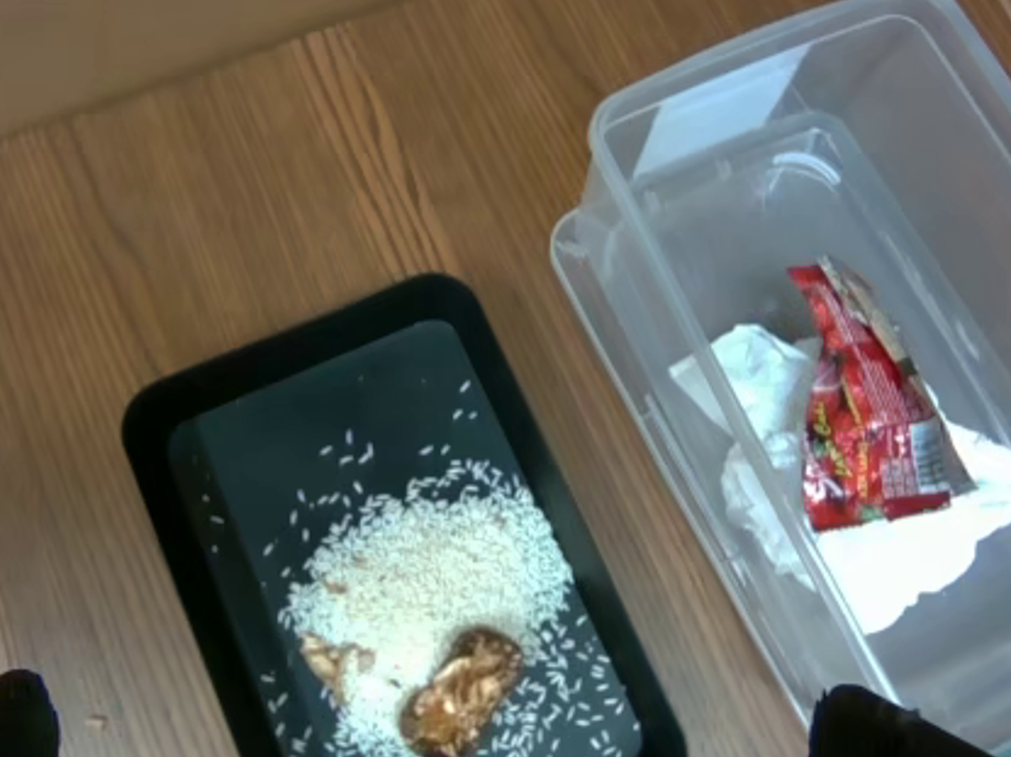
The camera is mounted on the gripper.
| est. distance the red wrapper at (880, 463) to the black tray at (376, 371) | 24.8 cm |
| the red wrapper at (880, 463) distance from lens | 35.9 cm |
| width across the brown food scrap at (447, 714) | 3.4 cm |
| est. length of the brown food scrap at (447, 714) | 7.0 cm |
